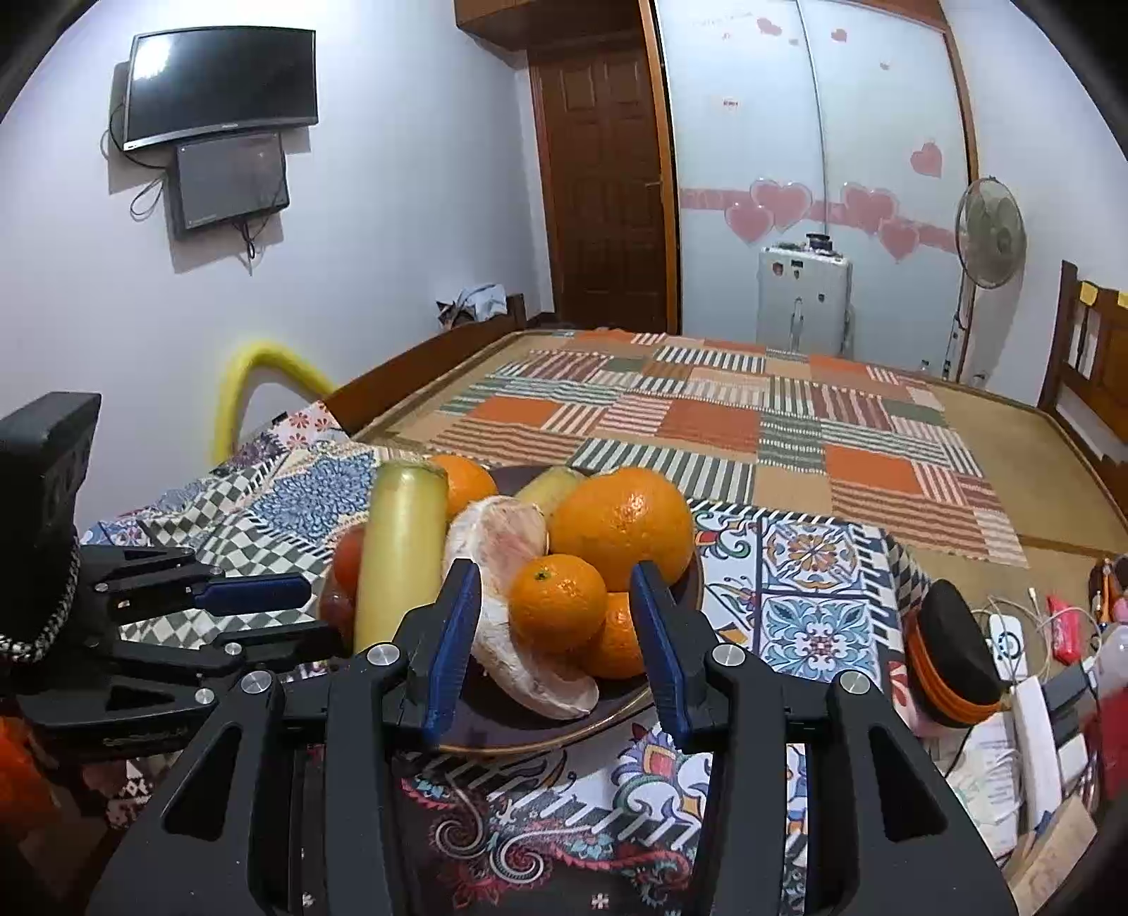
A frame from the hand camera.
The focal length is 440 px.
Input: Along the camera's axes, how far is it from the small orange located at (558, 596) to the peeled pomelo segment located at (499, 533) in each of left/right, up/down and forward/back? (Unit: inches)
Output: left: 0.9, up: 0.6, forward: 1.6
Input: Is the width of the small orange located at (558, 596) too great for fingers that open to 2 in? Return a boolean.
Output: False
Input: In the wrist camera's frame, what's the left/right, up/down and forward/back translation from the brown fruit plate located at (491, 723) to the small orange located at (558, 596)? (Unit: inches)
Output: right: 1.0, up: 2.2, back: 0.2
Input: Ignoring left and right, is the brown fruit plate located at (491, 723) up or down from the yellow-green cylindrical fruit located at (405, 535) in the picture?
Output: down
